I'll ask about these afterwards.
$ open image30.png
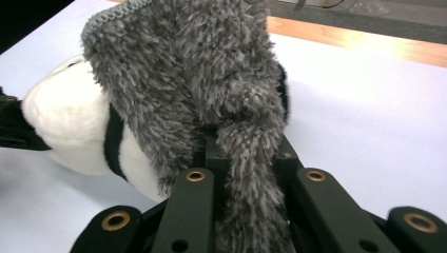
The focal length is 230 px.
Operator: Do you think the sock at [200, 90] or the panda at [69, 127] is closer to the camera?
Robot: The sock, by the look of it.
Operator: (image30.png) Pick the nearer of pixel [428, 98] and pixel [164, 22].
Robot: Pixel [164, 22] is the nearer one.
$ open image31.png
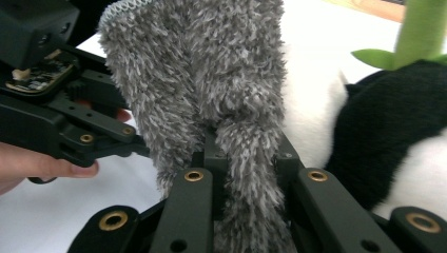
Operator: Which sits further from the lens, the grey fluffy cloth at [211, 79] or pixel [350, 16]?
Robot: That's pixel [350, 16].
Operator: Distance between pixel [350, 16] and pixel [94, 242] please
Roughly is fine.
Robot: Looks like 371 millimetres.
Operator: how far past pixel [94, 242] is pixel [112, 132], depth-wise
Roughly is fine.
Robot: 79 millimetres.
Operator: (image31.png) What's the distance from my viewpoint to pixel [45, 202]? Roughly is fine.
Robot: Somewhere near 252 millimetres.
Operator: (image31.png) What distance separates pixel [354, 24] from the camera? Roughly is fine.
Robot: 298 millimetres or so.
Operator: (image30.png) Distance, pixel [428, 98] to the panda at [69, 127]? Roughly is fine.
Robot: It comes to 356 millimetres.
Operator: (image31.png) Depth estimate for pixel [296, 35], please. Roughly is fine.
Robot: Its depth is about 308 millimetres.
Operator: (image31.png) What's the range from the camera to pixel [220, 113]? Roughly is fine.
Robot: Approximately 86 millimetres.
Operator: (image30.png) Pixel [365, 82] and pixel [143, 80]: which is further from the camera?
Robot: I think pixel [365, 82].
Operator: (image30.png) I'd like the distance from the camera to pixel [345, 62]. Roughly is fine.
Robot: 299 millimetres.
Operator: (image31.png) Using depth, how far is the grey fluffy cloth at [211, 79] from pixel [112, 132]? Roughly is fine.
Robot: My estimate is 75 millimetres.
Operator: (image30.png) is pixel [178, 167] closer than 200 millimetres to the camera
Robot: Yep
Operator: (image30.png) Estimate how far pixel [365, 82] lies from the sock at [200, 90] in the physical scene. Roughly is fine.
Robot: Approximately 266 millimetres.
